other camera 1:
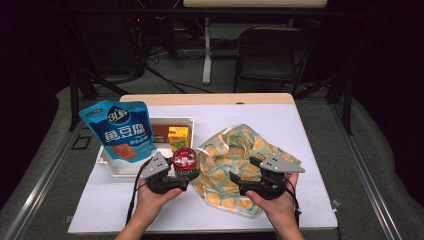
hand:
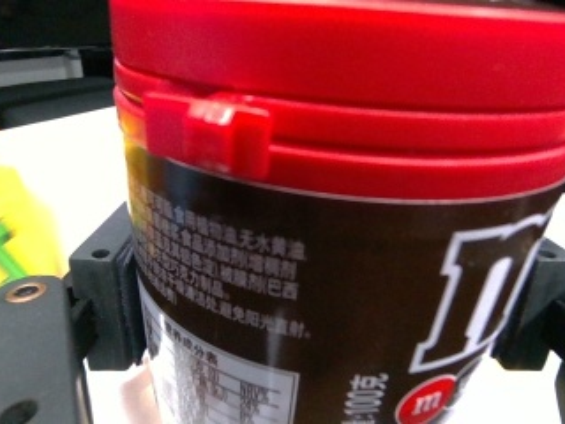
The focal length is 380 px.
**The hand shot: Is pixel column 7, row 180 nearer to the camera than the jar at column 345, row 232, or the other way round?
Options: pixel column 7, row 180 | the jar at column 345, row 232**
the jar at column 345, row 232

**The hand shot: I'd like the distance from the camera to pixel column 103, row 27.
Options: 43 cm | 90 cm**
90 cm

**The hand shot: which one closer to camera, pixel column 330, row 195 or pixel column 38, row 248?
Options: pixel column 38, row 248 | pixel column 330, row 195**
pixel column 330, row 195

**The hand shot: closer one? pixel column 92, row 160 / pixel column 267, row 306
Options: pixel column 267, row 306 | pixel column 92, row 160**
pixel column 267, row 306

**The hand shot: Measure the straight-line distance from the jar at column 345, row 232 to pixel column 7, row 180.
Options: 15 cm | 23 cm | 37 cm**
15 cm

